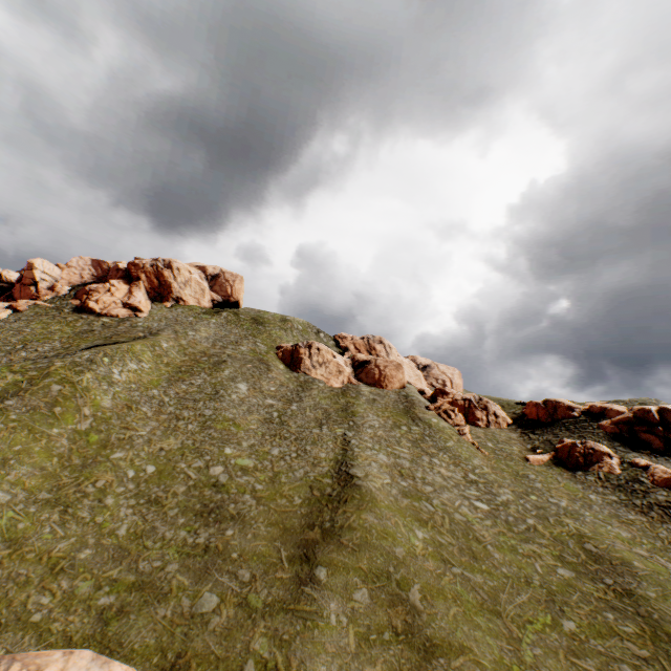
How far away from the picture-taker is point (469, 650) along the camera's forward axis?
17.4 meters

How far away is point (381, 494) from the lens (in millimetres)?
28797

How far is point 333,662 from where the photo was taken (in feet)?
53.2

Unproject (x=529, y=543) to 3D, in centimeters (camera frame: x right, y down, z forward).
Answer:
(1557, 1666, 2686)

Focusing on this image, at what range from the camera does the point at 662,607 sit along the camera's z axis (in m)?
21.0

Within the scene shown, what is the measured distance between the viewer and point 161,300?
75.0 metres

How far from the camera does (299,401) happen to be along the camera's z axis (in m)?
48.2

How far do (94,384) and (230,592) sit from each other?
94.2 feet

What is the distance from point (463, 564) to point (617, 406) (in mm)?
41083

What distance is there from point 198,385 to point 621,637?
149ft

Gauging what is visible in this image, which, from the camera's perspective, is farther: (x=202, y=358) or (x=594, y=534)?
(x=202, y=358)

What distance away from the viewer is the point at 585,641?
18828mm

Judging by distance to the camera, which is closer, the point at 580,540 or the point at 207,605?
the point at 207,605

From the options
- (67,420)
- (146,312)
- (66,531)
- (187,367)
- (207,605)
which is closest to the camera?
(207,605)

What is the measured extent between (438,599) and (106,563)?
20.5 m

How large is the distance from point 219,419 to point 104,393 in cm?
1256

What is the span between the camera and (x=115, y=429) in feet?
110

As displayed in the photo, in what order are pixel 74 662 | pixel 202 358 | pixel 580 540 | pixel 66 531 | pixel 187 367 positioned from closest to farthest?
pixel 74 662, pixel 66 531, pixel 580 540, pixel 187 367, pixel 202 358

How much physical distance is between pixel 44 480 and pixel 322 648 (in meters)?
23.9

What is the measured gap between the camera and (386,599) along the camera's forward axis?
19781 mm

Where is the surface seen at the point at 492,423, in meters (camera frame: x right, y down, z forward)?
(25.14, 14.04, 53.81)

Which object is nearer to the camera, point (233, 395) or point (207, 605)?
point (207, 605)

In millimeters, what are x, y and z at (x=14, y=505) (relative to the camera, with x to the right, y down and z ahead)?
(-22000, 11664, 22969)
